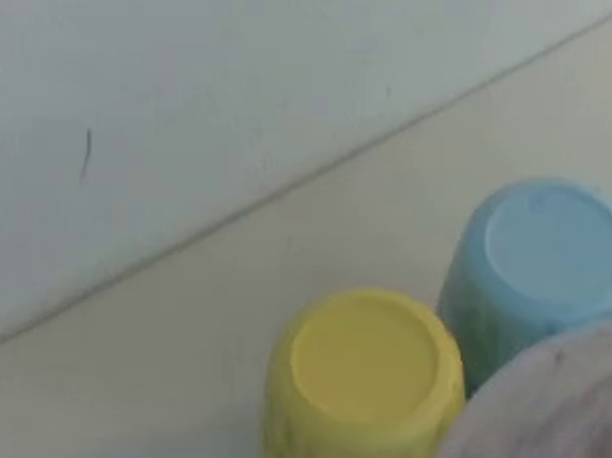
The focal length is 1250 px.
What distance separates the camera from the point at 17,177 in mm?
493

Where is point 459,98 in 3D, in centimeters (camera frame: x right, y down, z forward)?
(7.7, -6.6, 62.9)

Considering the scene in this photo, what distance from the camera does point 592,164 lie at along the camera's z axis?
605mm

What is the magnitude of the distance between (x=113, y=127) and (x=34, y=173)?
35mm

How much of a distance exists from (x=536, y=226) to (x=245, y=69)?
0.582 ft

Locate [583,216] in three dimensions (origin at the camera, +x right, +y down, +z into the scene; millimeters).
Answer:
(86, -4, 385)

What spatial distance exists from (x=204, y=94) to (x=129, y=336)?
121 millimetres

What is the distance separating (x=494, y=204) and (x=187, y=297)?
8.66 inches

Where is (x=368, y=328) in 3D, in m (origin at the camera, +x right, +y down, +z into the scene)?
(0.018, 0.029, 0.368)

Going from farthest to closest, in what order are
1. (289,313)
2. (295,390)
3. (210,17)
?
(289,313)
(210,17)
(295,390)

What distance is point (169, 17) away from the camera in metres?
0.470

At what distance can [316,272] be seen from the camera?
58.1 cm

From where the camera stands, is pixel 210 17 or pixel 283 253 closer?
pixel 210 17

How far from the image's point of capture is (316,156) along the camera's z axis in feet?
1.951

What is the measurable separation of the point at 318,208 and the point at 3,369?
162mm

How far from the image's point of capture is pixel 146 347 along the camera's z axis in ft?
1.849

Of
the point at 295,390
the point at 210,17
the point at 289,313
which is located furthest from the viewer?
the point at 289,313

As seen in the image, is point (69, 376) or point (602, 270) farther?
point (69, 376)

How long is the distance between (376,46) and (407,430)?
243 mm

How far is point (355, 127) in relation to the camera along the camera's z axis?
59.3cm

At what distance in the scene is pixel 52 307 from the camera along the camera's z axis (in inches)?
22.55

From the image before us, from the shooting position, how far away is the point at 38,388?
555mm

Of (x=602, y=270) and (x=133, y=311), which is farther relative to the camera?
(x=133, y=311)
